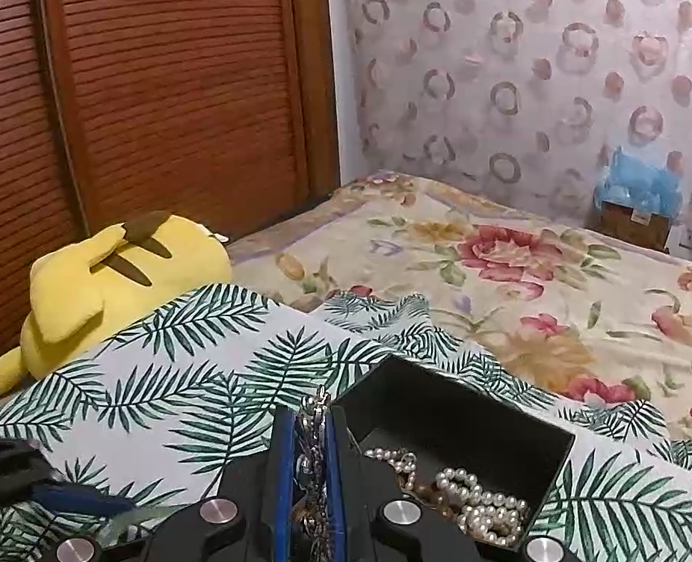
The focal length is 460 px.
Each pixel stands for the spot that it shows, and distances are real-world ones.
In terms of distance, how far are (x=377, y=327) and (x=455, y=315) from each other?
0.586 ft

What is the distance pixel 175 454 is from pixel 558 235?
1.173 m

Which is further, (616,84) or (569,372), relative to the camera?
(616,84)

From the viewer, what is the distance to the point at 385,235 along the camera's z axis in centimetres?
119.1

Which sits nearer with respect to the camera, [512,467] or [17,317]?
[512,467]

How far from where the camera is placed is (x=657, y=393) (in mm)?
660

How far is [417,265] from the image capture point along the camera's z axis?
1079mm

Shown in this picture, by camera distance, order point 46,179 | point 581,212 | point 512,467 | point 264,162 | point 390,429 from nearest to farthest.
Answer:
point 512,467 < point 390,429 < point 46,179 < point 264,162 < point 581,212

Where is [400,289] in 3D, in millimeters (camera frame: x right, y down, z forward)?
(117, 18, 991)

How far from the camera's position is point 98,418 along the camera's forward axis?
317 millimetres

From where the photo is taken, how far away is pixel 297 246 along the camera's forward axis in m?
1.064

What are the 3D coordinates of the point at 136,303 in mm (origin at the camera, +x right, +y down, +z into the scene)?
(-325, 33, 665)

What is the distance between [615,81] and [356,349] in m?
1.825

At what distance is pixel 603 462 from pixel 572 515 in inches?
1.88

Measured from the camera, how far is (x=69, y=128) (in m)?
0.755

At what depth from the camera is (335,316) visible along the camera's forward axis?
0.884 metres

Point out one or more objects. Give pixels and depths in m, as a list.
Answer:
- soft yellow plush toy (102, 291): 0.638 m

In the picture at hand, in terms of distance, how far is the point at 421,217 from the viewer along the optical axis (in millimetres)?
1286
